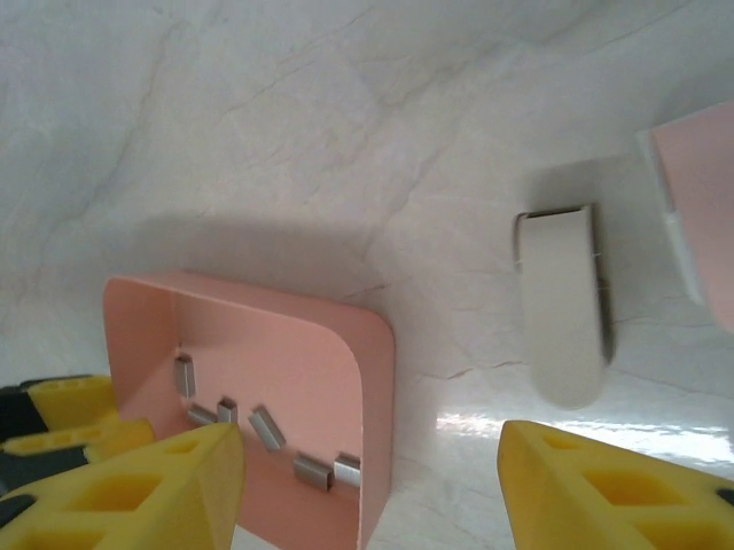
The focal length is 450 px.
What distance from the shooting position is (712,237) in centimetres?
11.8

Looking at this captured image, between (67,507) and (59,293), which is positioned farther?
(59,293)

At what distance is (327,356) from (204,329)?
0.096 metres

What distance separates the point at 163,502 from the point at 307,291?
0.181 metres

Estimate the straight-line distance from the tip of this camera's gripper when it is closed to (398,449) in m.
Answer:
0.153

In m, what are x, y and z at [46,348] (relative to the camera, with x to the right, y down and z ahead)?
(-0.296, 0.068, 0.419)

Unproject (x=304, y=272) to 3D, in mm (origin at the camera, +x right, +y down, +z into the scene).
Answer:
(-30, -2, 239)

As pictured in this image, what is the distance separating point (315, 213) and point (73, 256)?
24.4 centimetres

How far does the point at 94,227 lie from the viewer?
33.2cm

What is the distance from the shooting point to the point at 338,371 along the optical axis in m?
0.240

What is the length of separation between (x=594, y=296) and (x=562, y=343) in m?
0.020

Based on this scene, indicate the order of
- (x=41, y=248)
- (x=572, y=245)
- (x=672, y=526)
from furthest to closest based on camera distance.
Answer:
1. (x=41, y=248)
2. (x=572, y=245)
3. (x=672, y=526)

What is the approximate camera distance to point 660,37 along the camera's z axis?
14.3cm

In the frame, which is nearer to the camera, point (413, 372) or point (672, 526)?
point (672, 526)

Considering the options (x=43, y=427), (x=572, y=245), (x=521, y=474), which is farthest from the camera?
(x=43, y=427)

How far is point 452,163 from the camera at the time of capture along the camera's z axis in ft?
0.612

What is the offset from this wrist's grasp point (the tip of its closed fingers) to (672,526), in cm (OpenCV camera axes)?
(3.8, -0.3, -3.6)

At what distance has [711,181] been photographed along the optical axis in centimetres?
11.8

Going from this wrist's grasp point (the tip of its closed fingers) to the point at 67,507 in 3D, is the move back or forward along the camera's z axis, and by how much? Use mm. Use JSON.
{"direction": "back", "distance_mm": 31}

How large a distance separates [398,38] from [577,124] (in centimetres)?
8.1

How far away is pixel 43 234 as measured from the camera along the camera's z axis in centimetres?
37.4

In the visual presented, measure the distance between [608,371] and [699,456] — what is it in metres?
0.042

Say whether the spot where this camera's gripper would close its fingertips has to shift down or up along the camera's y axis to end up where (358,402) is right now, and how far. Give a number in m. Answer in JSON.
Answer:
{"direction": "down", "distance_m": 0.032}

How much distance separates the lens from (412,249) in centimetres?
20.5

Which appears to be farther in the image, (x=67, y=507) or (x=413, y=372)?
(x=413, y=372)

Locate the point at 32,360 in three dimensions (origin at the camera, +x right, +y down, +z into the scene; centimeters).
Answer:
(-32.4, 8.3, 44.0)

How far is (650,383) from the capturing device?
16.7cm
